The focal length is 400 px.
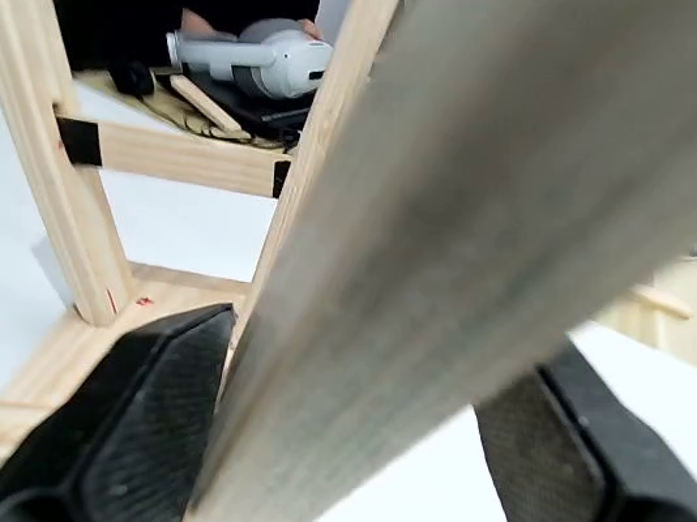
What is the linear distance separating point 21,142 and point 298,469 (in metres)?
0.215

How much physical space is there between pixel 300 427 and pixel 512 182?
0.157 ft

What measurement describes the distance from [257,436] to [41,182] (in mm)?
210

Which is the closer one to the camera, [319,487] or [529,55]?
[529,55]

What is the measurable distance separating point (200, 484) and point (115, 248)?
233mm

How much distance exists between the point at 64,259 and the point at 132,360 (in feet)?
0.744

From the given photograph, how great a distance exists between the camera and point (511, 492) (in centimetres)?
7.0

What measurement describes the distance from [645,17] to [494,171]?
0.017m

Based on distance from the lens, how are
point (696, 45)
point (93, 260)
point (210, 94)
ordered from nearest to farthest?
point (696, 45)
point (93, 260)
point (210, 94)

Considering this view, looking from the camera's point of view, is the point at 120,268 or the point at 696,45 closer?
the point at 696,45

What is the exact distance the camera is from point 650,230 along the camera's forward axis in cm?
4.7

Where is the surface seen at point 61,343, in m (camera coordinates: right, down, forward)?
(-0.188, 0.055, 0.255)

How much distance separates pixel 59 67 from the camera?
0.636ft

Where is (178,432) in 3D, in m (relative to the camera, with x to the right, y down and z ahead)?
(-0.029, 0.029, 0.066)

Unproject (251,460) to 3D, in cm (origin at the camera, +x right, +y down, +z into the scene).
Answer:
(-1.8, 3.6, 6.9)

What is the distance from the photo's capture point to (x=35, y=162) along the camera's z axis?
7.78 inches

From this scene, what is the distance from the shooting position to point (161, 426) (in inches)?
2.40

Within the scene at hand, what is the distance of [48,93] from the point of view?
18.8 cm

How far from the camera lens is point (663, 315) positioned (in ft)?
1.258

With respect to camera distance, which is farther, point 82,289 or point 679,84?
point 82,289

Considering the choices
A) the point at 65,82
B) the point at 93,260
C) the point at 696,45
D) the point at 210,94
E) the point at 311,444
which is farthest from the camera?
the point at 210,94

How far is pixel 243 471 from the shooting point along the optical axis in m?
0.071

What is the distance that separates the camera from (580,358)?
0.067 meters
